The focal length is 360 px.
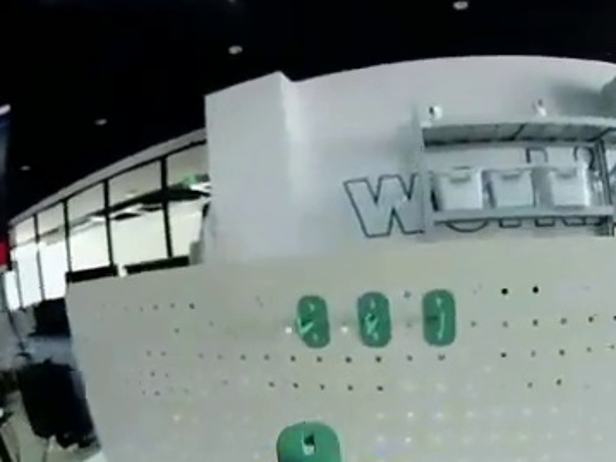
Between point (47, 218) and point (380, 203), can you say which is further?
point (47, 218)

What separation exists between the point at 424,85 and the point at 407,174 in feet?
2.50

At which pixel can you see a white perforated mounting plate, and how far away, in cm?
(443, 392), 26.1 cm

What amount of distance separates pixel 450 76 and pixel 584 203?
56.69 inches

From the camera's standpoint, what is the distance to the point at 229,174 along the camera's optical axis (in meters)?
2.92

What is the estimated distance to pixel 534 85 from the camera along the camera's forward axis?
232.1 centimetres

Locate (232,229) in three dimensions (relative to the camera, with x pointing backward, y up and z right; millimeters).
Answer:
(-2881, 23, -602)

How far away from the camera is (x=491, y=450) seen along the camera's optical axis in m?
0.24

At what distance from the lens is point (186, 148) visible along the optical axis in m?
3.96

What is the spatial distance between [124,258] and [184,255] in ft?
3.43

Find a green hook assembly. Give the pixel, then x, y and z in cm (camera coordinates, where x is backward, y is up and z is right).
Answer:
[309, 449], at (-11.7, -8.0, 0.0)

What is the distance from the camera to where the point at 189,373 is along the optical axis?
0.35 m

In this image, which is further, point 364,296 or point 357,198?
point 357,198

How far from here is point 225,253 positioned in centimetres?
285.1

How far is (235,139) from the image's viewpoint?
2908 millimetres

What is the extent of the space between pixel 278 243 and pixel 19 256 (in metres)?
4.85

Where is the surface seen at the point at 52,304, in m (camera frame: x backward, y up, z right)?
(-2.475, -0.510, -2.160)

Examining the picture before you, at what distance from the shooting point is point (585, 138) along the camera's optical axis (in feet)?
6.80

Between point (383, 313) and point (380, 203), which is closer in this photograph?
point (383, 313)
